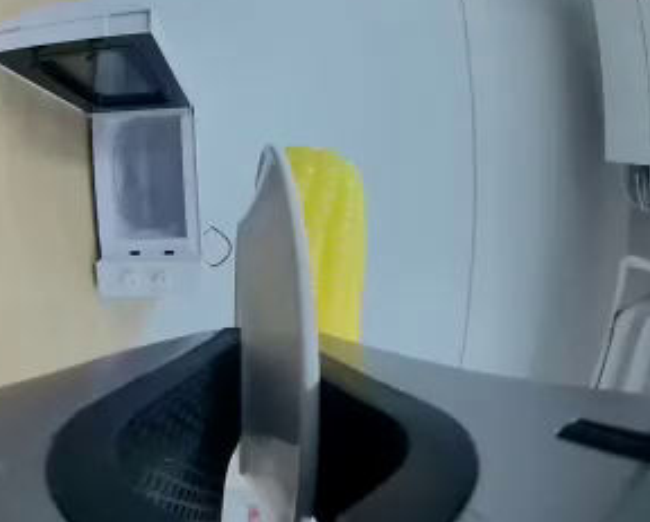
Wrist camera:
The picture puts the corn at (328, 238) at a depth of 12 cm.
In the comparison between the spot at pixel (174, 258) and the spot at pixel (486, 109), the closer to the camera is the spot at pixel (174, 258).
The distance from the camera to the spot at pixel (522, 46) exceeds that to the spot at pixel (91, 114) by 78 cm.
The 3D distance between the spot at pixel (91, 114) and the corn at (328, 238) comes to 68 cm.
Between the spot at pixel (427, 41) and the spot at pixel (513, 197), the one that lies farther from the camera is the spot at pixel (513, 197).
